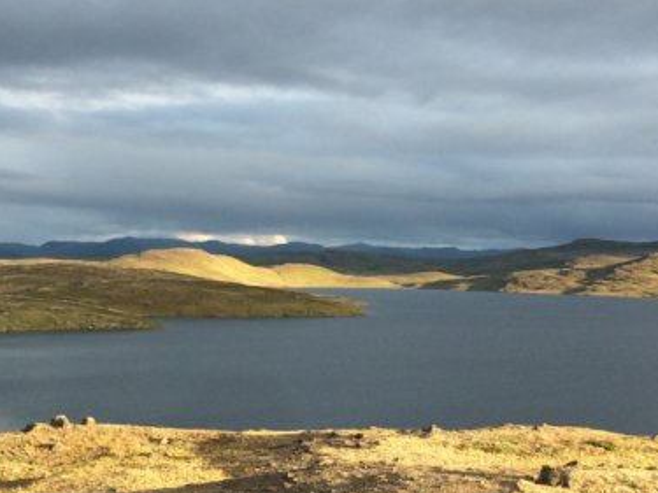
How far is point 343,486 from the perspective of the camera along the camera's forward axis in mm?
46310

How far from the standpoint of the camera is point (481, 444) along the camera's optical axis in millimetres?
65647

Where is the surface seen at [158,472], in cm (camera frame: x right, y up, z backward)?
(-1082, -1446, -5533)

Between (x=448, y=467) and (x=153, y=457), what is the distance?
72.0 ft

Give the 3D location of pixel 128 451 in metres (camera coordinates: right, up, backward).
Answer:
(-14.56, -15.04, -63.33)

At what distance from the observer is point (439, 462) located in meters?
55.1

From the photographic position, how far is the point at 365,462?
52.7m

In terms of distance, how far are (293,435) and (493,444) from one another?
1502 cm

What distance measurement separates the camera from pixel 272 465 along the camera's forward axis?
184 ft

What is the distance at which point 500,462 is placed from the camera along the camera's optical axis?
58.9 metres

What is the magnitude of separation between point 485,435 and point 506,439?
1570mm

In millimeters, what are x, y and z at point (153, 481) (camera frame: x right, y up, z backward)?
(-10556, -14217, -52324)

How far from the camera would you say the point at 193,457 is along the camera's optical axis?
206 ft

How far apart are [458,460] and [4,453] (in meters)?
31.0

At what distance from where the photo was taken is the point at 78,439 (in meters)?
65.3

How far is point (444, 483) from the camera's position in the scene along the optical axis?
154 ft

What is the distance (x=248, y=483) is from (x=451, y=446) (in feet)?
65.5
